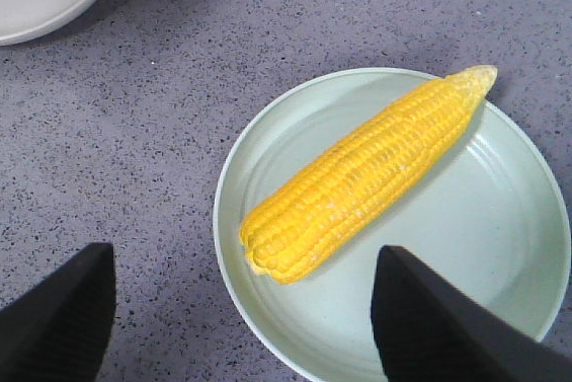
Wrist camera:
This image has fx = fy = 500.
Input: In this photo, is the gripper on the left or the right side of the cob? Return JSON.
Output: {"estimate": "left"}
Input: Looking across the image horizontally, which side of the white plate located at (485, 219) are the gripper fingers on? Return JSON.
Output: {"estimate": "left"}
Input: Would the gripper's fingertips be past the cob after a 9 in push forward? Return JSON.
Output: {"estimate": true}
